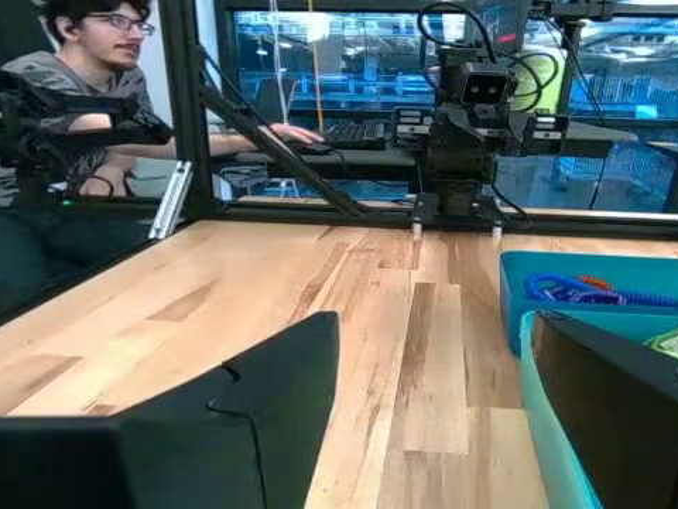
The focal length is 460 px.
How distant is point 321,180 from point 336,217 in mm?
66

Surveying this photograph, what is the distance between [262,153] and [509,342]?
0.552 meters

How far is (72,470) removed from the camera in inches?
1.42

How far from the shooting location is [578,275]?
0.443 metres

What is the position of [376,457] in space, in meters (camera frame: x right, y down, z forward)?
(0.025, 0.134, 0.298)

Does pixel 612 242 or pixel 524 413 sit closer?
pixel 524 413

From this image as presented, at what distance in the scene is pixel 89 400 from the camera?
0.364m

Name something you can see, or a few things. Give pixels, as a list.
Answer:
- seated person (84, 78)

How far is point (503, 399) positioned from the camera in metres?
0.345

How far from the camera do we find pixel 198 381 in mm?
70

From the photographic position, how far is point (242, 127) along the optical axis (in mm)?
739

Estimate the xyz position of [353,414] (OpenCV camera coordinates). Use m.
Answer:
(0.012, 0.118, 0.336)

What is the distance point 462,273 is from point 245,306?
268mm

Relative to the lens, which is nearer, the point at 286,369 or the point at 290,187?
the point at 286,369

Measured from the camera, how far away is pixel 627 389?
0.065m

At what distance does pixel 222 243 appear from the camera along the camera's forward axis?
0.695m

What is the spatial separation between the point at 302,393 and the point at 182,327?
0.417 meters
